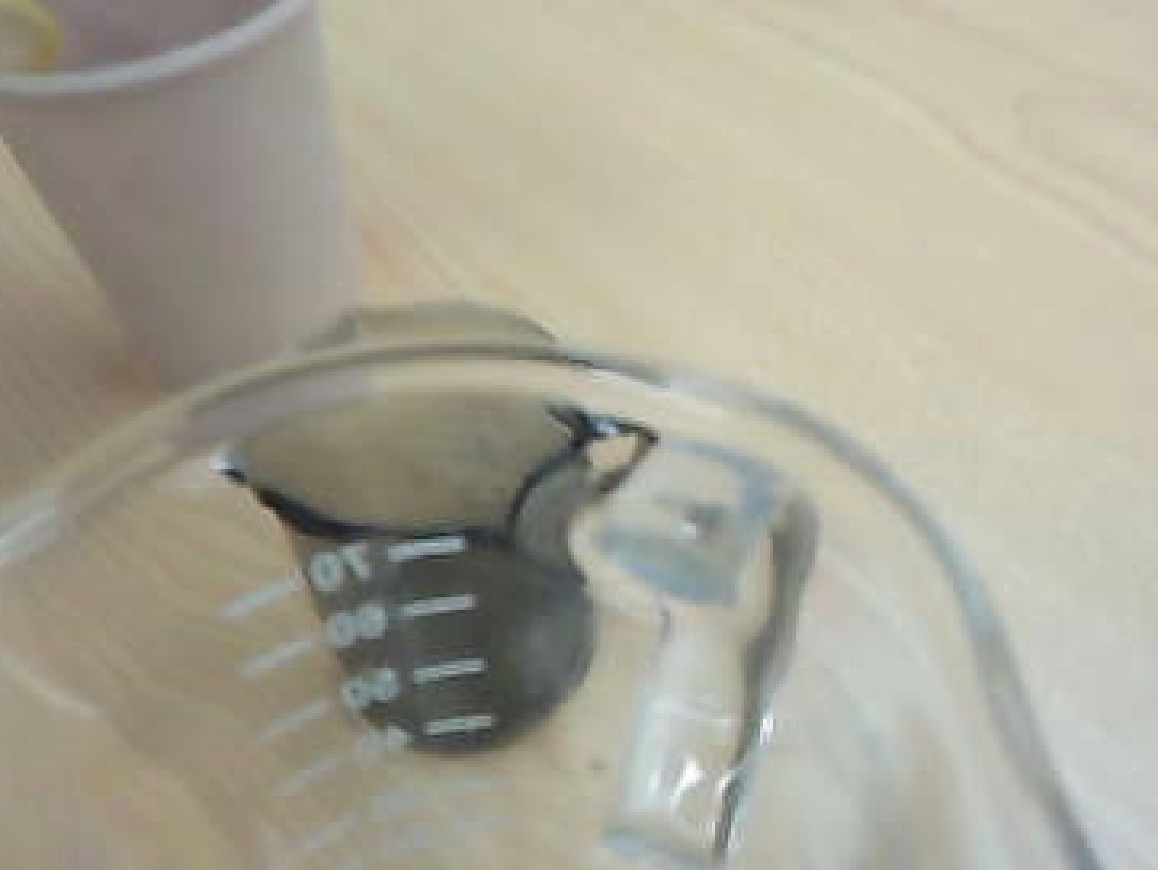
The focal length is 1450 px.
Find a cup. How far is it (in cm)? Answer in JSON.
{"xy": [174, 142], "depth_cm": 28.4}
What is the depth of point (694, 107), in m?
0.41
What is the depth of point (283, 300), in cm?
32.3
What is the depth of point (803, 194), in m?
0.38
